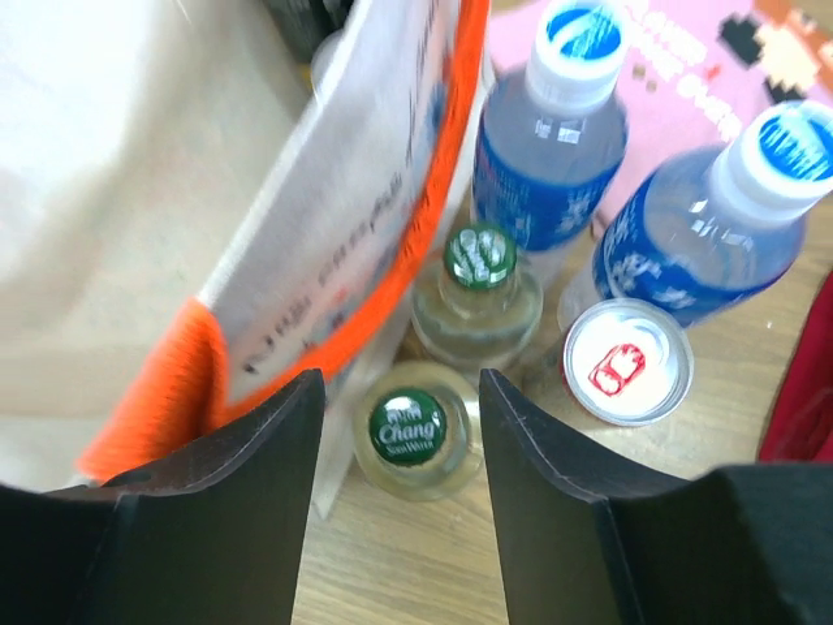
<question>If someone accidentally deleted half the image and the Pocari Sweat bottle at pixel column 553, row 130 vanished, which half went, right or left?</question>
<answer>right</answer>
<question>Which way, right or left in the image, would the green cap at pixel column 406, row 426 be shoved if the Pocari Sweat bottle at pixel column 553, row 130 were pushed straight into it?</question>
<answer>left</answer>
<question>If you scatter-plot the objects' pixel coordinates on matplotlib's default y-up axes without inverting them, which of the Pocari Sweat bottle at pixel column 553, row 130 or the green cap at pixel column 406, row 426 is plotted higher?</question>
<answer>the green cap</answer>
